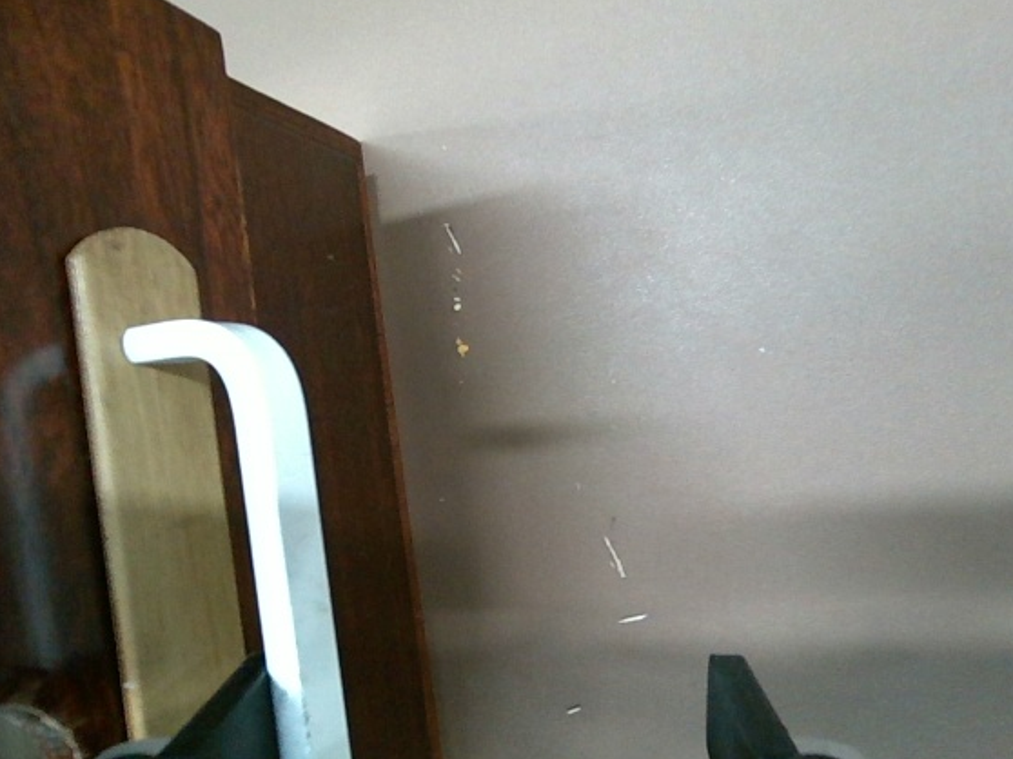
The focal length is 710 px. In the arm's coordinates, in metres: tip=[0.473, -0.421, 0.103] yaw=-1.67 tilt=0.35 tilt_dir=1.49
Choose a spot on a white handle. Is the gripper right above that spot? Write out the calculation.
White handle: at (271, 545)
Where the gripper would land: (619, 543)
Gap right in the image ≈ -0.027 m
Gap up in the image ≈ 0.041 m
Image right, in the arm's axes = (cos(yaw), sin(yaw)) = (cos(-1.67), sin(-1.67)) = (-0.099, -0.995)
Image up, in the arm's axes = (-sin(yaw), cos(yaw)) = (0.995, -0.099)
Move = gap right × image right + gap up × image up = -0.027 × (-0.099, -0.995) + 0.041 × (0.995, -0.099) = (0.043, 0.023) m
Goal = tip + move = (0.473, -0.421) + (0.043, 0.023) = (0.516, -0.398) m
Distance to move = √(0.043² + 0.023²) = 0.049 m
Lined up (within 0.02 m)? 0.049 ≥ 0.02, so no
